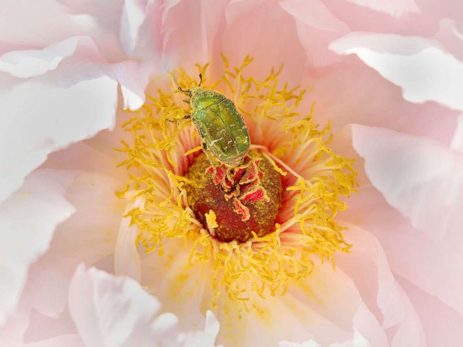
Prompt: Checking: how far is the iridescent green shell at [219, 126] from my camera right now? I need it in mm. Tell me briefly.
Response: The iridescent green shell at [219, 126] lies at roughly 171 mm from the camera.

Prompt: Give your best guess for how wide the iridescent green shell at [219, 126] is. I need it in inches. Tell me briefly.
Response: Side to side, the width of the iridescent green shell at [219, 126] is about 0.4 in.

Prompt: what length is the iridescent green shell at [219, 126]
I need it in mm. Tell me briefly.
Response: The real-world length of the iridescent green shell at [219, 126] comes to approximately 17 mm.

